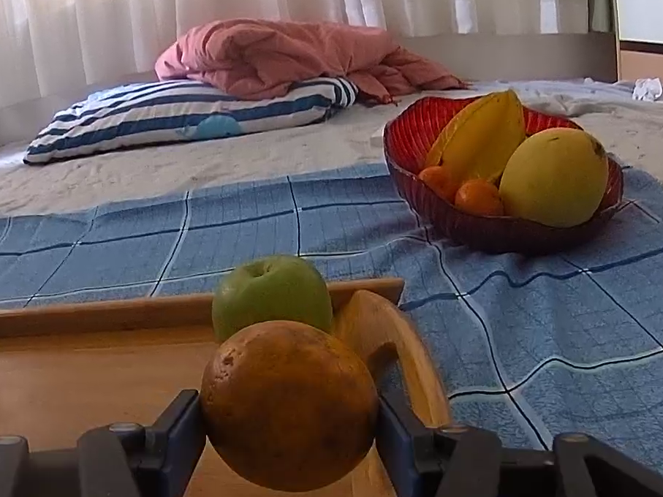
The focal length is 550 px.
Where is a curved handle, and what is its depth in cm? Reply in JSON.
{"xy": [385, 331], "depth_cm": 25.0}
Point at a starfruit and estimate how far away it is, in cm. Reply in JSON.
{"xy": [480, 133], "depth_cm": 42.6}
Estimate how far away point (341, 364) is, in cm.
12.5
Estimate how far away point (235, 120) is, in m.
1.003
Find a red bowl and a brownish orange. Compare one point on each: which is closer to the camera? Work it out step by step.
Red bowl: pixel (407, 147), depth ~ 47.5 cm
Brownish orange: pixel (289, 403), depth ~ 11.9 cm
Depths: 11.9 < 47.5
Answer: brownish orange
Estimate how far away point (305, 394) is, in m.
0.119
